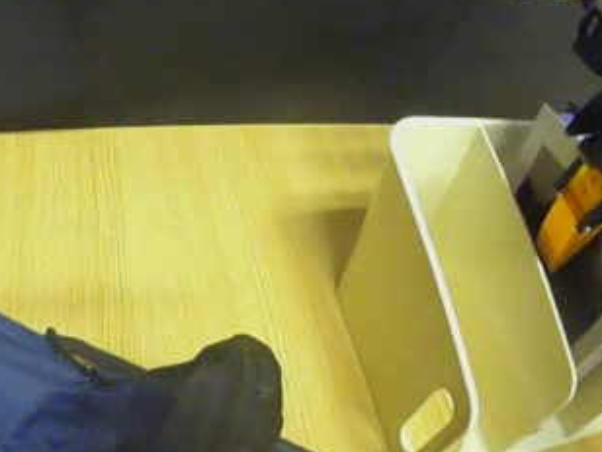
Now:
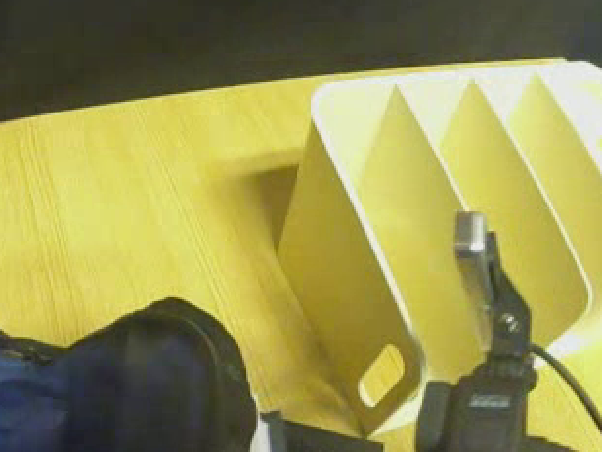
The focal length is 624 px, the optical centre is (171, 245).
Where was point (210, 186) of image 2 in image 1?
[277, 217]
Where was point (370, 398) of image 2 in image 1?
[411, 444]
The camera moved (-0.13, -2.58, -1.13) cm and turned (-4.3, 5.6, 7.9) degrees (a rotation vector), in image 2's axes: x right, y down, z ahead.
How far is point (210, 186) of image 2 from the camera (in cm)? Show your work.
In image 1: (277, 217)
Lens distortion: too large to triangulate
Depth by eye ≈ 65.2 cm
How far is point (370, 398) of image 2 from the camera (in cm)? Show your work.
In image 1: (411, 444)
Lens distortion: too large to triangulate
Depth by eye ≈ 47.0 cm
